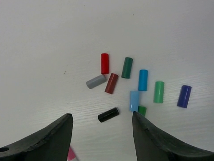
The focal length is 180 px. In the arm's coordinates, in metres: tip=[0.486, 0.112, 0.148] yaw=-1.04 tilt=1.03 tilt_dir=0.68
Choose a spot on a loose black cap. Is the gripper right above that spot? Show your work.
Loose black cap: pixel (108, 115)
Going straight down, the gripper lands at: (124, 116)
Error right in the image ≈ -0.023 m
Error up in the image ≈ 0.003 m
Image right, in the arm's axes = (cos(yaw), sin(yaw)) = (cos(-1.04), sin(-1.04)) = (0.506, -0.862)
Image up, in the arm's axes = (-sin(yaw), cos(yaw)) = (0.862, 0.506)
Move = error right × image right + error up × image up = -0.023 × (0.506, -0.862) + 0.003 × (0.862, 0.506) = (-0.009, 0.021) m
New position = tip + move = (0.486, 0.112) + (-0.009, 0.021) = (0.477, 0.133) m
Length of the move = √((-0.009)² + 0.021²) = 0.023 m
Lined up (within 0.02 m)? 0.023 ≥ 0.02, so no
